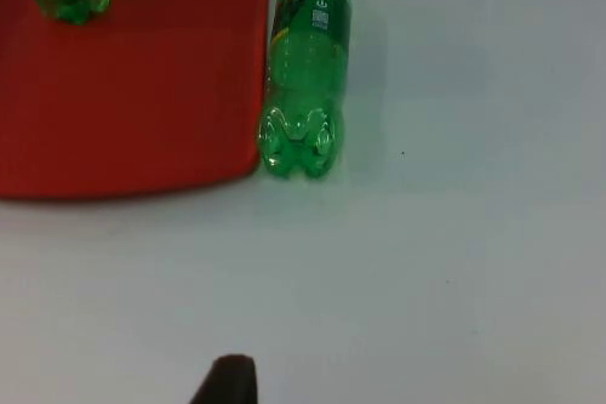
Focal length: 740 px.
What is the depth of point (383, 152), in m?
0.529
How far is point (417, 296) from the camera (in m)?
0.450
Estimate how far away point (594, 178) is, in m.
0.503
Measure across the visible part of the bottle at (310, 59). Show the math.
True span: about 5.6 cm
Edge pixels: (269, 55), (346, 64)
Apparent span = sqrt((346 - 269)^2 + (64 - 55)^2) = 78 px
